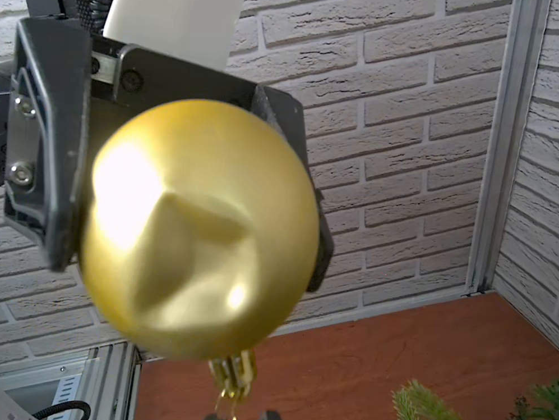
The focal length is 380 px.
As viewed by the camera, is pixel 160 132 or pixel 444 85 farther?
pixel 444 85

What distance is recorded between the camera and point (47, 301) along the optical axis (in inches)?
27.18

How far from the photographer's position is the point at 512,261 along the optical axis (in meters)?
0.746

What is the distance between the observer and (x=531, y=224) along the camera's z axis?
69.8cm

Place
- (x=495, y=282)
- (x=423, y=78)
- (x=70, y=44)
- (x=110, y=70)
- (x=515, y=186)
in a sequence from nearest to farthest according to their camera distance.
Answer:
(x=70, y=44)
(x=110, y=70)
(x=423, y=78)
(x=515, y=186)
(x=495, y=282)

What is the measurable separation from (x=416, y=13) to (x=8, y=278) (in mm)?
820

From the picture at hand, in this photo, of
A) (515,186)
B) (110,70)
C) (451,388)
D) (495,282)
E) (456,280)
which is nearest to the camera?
(110,70)

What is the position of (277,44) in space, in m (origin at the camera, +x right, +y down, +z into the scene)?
(-0.007, -0.235, 0.586)

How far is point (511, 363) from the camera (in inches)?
24.79

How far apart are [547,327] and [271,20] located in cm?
65.0

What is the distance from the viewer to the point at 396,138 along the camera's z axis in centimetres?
69.5

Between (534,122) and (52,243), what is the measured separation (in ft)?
2.521

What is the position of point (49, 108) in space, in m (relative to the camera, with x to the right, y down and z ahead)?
(-0.057, -0.023, 0.088)

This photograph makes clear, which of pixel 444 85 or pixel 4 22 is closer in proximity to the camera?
pixel 4 22

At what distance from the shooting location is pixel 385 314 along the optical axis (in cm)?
73.5

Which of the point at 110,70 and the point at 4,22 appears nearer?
the point at 110,70

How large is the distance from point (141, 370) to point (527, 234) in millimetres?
739

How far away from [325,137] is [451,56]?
232 mm

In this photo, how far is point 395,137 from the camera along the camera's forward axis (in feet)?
2.276

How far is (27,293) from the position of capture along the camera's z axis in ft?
2.217

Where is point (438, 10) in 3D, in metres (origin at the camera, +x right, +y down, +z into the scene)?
(0.241, -0.284, 0.616)

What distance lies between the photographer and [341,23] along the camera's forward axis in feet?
1.946

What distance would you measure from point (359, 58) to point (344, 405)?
508 millimetres
